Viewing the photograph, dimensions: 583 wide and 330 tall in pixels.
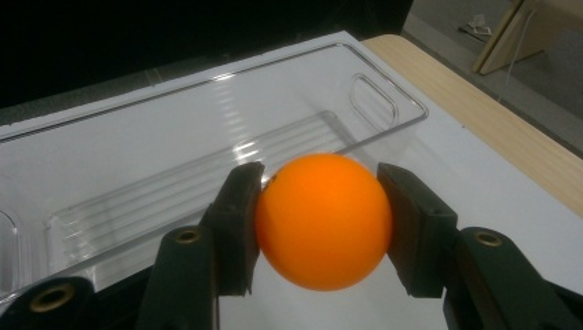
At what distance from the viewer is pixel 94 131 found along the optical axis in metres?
0.186

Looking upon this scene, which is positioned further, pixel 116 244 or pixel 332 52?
pixel 332 52

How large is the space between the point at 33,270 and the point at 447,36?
1970 mm

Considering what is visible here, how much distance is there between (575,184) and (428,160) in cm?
14.9

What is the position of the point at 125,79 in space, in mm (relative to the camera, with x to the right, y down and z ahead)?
(-671, -349, 1208)

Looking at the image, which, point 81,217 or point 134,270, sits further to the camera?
point 81,217

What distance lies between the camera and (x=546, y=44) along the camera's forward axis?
5.237 ft

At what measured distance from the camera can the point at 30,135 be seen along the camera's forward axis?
16.9 cm

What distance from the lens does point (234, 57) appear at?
1.361m

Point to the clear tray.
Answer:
(385, 92)

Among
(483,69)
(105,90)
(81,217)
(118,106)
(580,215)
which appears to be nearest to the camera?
(118,106)

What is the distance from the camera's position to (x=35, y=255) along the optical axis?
191 mm

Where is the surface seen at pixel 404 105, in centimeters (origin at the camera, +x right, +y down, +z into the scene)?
(7.9, -4.2, 20.8)

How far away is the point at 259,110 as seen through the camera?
251mm

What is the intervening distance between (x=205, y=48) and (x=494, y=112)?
1.188m

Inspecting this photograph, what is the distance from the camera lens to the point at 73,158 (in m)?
0.193

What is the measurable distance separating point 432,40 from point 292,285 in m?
1.804

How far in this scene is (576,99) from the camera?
1379 mm
